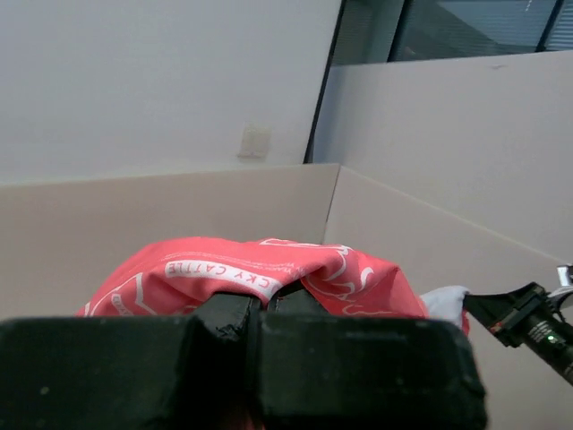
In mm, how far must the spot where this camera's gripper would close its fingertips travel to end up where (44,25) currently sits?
661

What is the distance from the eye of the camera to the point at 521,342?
0.508 meters

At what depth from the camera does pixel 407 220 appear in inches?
38.24

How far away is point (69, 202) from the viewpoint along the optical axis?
67.7 cm

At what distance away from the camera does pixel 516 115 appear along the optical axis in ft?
2.379

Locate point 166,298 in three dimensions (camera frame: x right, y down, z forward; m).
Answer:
(-0.039, 0.026, 0.114)

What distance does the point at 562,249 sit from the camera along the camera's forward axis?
684 millimetres

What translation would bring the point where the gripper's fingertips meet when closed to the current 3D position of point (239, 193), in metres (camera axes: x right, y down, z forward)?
(-0.117, -0.083, 0.774)

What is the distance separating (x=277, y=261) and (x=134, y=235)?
75.9 cm

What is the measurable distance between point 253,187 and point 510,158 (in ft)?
1.977

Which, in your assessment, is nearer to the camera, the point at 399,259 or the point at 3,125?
the point at 3,125

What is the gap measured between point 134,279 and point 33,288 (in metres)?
0.763

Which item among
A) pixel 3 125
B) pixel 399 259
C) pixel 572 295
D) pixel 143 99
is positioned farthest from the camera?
pixel 399 259

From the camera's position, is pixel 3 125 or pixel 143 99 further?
pixel 143 99

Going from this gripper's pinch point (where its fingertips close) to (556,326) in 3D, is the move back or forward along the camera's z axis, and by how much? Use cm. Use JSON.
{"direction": "forward", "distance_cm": 33.0}

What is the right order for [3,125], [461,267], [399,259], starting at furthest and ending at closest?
[399,259] > [461,267] > [3,125]

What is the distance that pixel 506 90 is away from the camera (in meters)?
0.734

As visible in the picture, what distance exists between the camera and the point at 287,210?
1.067 m

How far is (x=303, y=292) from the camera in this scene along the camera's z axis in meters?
0.098

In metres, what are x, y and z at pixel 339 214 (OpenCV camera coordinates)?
(0.176, -0.013, 1.164)

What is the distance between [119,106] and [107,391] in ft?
2.512

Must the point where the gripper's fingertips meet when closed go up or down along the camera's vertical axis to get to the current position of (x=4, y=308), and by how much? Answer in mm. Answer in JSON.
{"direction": "down", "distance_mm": 162}

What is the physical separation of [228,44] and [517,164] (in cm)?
67.3

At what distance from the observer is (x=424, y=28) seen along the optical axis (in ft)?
7.810

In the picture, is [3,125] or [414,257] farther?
[414,257]

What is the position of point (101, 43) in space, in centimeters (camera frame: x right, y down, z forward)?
(-33.4, -31.5, 62.8)

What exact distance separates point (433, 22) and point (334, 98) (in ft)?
5.834
